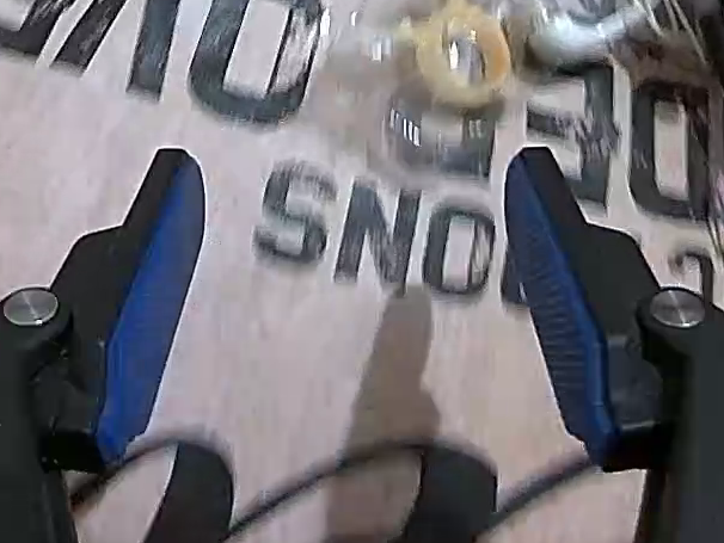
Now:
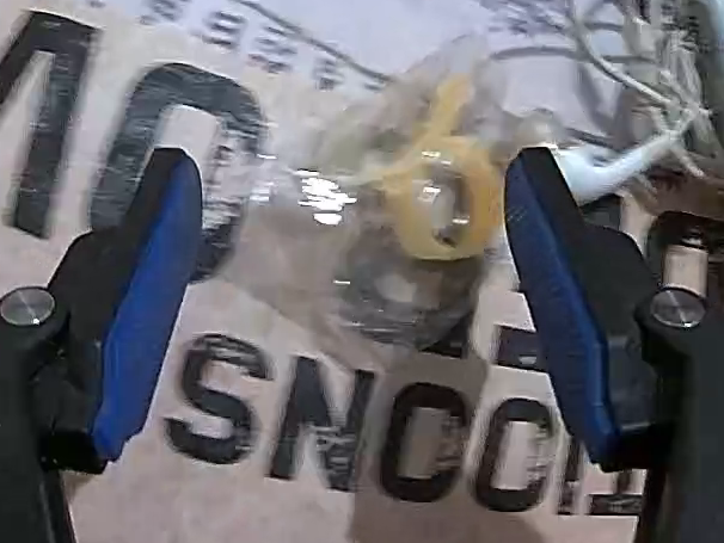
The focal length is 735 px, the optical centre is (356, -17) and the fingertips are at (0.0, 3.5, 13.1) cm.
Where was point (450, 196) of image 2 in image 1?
[470, 57]
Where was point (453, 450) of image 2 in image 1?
[485, 256]
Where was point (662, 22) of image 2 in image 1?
out of view
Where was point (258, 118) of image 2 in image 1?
[318, 4]
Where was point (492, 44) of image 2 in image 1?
out of view
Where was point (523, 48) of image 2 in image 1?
out of view
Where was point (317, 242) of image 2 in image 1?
[367, 92]
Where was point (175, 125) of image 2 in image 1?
[253, 14]
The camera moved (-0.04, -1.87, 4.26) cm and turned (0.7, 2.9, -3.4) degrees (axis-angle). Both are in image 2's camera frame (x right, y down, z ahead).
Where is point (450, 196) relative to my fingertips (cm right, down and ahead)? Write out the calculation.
Same point in image 1: (470, 57)
Lens distortion: small
Without the rotation = (470, 57) rotated by (-0.7, -2.9, 3.4) degrees = (427, 71)
Parallax in y = 71 - 196 = -125 px
Pixels from centre = 71 - (-17) = 88 px
Depth = (focal length * move down - pixels from centre * move ahead) / parallax = (735 * (-1.87) - 88 * 4.26) / (-125) = (-1374.45 - 374.88) / (-125) = -1749.33 / (-125) = 14.0 cm
Right of the camera: about 1.8 cm
Down from the camera: about 4.2 cm
From the fingertips = (right, down, depth) - fingertips = (1.8, 4.2, 14.0) - (0.0, 3.5, 13.1) = (1.8, 0.7, 0.9) cm
Between the fingers? maybe
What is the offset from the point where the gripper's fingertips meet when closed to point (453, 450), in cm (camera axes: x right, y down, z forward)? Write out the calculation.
Same point in image 1: (485, 256)
Lens distortion: too large to triangulate
Estimated depth: about 11.1 cm
Right of the camera: about 1.7 cm
Down from the camera: about 8.4 cm
From the fingertips = (right, down, depth) - fingertips = (1.7, 8.4, 11.1) - (0.0, 3.5, 13.1) = (1.7, 4.9, -2.0) cm
Between the fingers? no
